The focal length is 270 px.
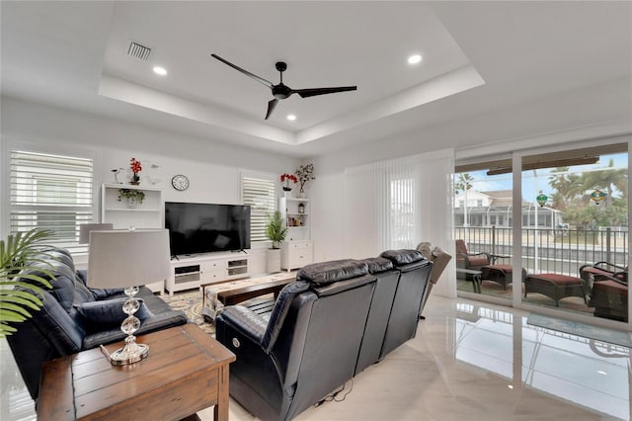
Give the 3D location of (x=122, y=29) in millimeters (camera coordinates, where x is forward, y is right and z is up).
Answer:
(2652, -1891, 1775)

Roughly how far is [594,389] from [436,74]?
11.3ft

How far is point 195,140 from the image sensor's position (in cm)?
514

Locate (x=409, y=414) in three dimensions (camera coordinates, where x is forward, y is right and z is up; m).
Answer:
(1.85, 0.64, -1.39)

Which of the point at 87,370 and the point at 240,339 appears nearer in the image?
the point at 87,370

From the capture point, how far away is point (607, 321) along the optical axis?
322 centimetres

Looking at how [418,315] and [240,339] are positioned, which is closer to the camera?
[240,339]

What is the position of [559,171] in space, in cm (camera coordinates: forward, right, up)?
(357, 321, 51)

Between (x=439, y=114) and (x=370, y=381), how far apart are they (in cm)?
361

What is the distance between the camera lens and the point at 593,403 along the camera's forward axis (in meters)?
1.95

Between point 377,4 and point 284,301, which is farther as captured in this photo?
point 377,4

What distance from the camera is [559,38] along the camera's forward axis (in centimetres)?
237

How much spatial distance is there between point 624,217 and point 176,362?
4634mm

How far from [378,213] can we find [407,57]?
284cm

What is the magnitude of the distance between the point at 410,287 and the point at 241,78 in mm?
3218

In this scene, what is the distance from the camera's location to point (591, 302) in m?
3.38

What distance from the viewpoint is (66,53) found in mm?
2621

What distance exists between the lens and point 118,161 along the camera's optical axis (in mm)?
4355

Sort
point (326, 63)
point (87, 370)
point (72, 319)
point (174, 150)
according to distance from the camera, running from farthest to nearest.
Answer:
point (174, 150), point (326, 63), point (72, 319), point (87, 370)

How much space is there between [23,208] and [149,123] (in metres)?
2.01

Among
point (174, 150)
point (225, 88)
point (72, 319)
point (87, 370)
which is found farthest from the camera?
point (174, 150)

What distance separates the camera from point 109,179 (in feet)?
14.0

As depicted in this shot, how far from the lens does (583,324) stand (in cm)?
329
